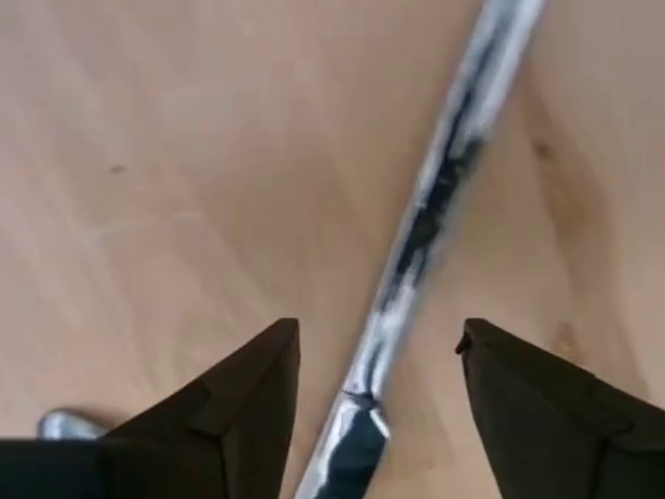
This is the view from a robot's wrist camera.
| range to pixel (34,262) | 13.7 cm |
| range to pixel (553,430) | 6.8 cm |
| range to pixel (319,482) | 14.8 cm |
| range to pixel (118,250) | 13.3 cm |
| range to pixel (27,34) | 11.7 cm |
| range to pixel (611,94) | 10.7 cm |
